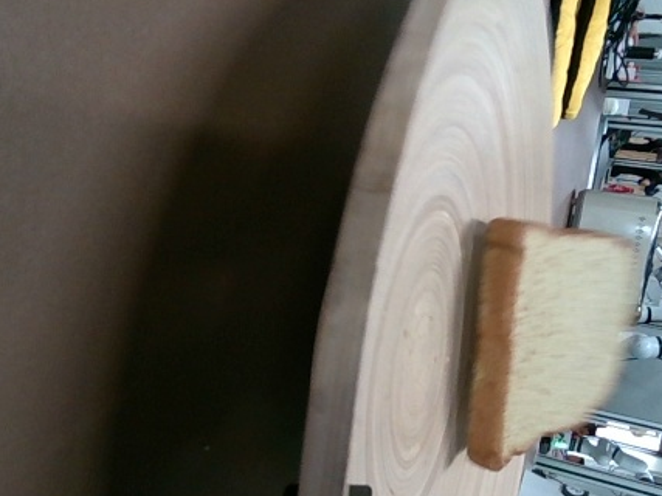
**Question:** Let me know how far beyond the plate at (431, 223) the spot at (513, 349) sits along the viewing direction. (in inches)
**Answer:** 1.7

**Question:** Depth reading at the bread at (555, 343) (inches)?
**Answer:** 10.6

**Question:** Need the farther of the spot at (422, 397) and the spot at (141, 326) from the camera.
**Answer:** spot at (422, 397)

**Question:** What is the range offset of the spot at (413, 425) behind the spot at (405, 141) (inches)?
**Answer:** 3.7

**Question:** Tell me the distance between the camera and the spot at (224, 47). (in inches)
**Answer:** 5.0

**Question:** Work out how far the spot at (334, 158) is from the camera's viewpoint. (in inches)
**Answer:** 7.2

